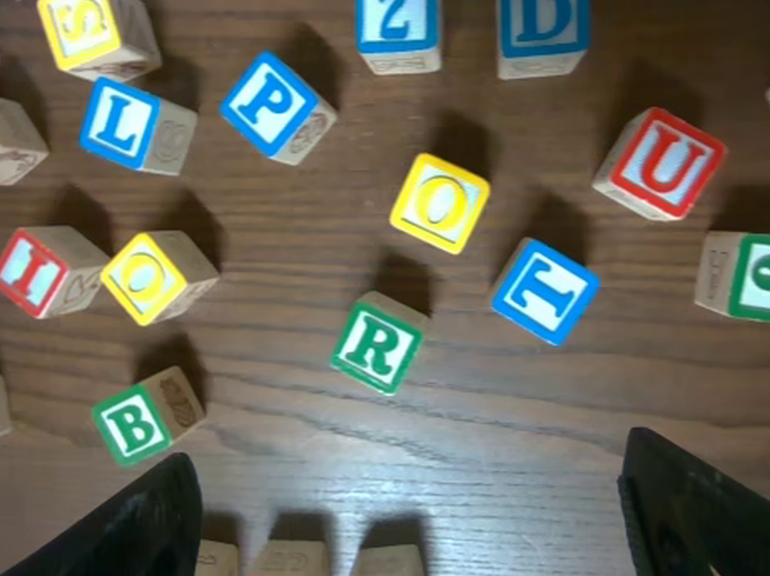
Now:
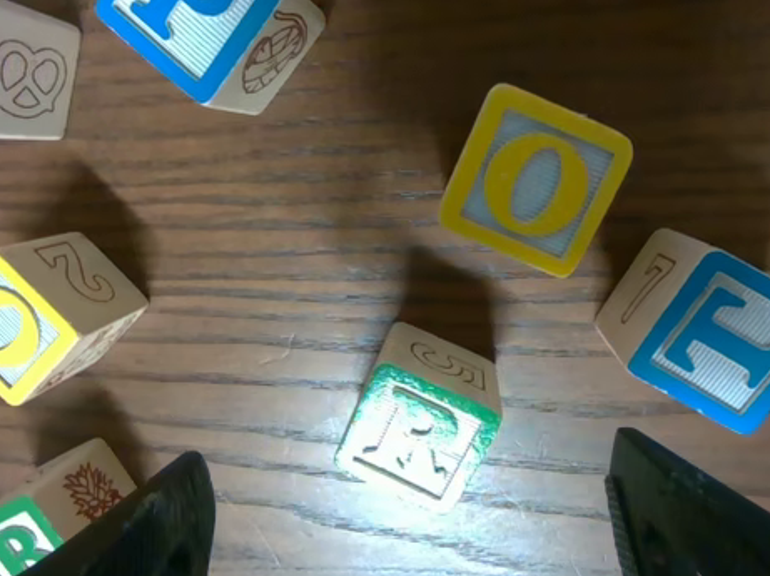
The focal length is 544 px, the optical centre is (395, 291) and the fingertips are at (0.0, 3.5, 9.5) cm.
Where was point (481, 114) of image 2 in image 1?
[413, 168]
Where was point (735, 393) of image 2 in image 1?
[549, 321]
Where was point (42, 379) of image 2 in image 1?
[161, 310]
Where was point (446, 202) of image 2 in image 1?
[395, 212]
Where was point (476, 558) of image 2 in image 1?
[418, 453]
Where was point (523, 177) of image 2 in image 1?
[434, 200]
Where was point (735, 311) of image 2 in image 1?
[546, 273]
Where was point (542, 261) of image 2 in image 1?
[445, 244]
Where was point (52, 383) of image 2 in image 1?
[165, 315]
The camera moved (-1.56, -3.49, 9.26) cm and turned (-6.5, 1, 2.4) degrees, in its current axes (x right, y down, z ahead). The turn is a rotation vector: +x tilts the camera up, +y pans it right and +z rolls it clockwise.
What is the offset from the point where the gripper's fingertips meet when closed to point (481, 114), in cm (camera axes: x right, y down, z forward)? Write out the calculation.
Same point in image 1: (413, 168)
Lens distortion: small
With the camera's turn undone = (413, 168) rotated by (6.5, -1, -2.4) degrees = (397, 101)
Disparity in x = 397 - 481 = -84 px
Pixels from centre = 397 - 395 = 2 px
Depth = (focal length * move right - pixels from centre * move ahead) / disparity = (544 * (-1.56) - 2 * 9.26) / (-84) = (-848.64 - 18.52) / (-84) = -867.16 / (-84) = 10.3 cm
Right of the camera = (x - centre x) * depth / focal length = (481 - 395) * 10.3 / 544 = 1.6 cm
Down from the camera = (y - centre y) * depth / focal length = (114 - 291) * 10.3 / 544 = -3.4 cm
Offset = (right, down, depth) - fingertips = (1.6, -3.4, 10.3) - (0.0, 3.5, 9.5) = (1.6, -6.9, 0.8) cm
Between the fingers? no
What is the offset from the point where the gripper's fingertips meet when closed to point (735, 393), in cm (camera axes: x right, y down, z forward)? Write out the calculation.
Same point in image 1: (549, 321)
Lens distortion: small
With the camera's turn undone = (549, 321) rotated by (6.5, -1, -2.4) degrees = (539, 253)
Disparity in x = 539 - 735 = -196 px
Pixels from centre = 539 - 395 = 144 px
Depth = (focal length * move right - pixels from centre * move ahead) / disparity = (544 * (-1.56) - 144 * 9.26) / (-196) = (-848.64 - 1333.44) / (-196) = -2182.08 / (-196) = 11.1 cm
Right of the camera = (x - centre x) * depth / focal length = (735 - 395) * 11.1 / 544 = 6.9 cm
Down from the camera = (y - centre y) * depth / focal length = (393 - 291) * 11.1 / 544 = 2.1 cm
Offset = (right, down, depth) - fingertips = (6.9, 2.1, 11.1) - (0.0, 3.5, 9.5) = (6.9, -1.4, 1.6) cm
Between the fingers? no
